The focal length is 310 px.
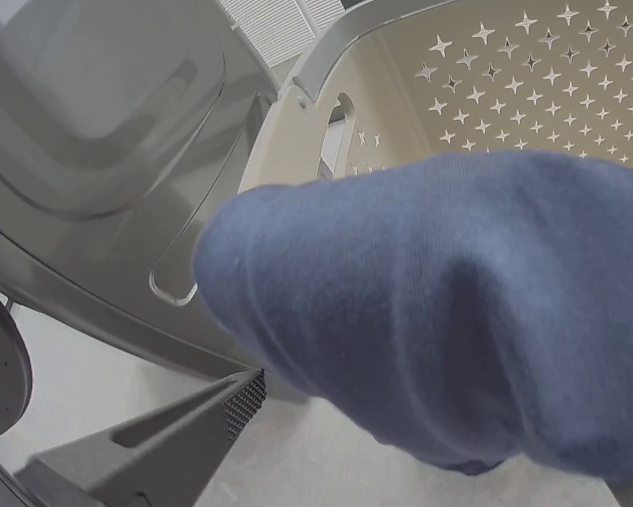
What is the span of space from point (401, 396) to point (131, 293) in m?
0.26

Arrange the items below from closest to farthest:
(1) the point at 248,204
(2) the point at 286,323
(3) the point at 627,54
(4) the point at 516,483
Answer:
(2) the point at 286,323
(1) the point at 248,204
(3) the point at 627,54
(4) the point at 516,483

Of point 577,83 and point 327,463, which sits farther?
point 327,463

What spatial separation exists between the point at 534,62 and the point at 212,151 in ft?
1.12

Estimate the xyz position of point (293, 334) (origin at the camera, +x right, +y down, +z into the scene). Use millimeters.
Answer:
(-6, 18, 70)

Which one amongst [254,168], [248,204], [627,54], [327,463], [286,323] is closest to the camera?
[286,323]

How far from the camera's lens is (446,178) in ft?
0.19

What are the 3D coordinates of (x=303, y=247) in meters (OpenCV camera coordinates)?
(-0.003, -0.001, 0.067)

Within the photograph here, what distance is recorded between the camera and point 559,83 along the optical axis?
0.663 ft

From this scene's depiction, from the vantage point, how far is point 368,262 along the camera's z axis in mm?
58

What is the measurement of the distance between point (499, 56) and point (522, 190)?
0.26 meters

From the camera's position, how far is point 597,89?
0.19 m

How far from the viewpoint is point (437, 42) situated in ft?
0.69

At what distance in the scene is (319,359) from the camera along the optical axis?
68 millimetres

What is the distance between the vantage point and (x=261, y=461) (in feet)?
1.44

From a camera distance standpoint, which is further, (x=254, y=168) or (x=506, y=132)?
(x=506, y=132)

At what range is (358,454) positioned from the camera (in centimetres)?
36.5

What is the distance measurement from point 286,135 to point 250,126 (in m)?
0.26

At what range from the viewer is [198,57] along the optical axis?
0.31 metres

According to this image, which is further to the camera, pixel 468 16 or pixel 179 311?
pixel 179 311

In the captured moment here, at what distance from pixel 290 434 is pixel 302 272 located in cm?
45.5

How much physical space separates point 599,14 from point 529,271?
29.8 cm

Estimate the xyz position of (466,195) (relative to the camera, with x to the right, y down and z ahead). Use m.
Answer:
(0.028, -0.011, 0.052)
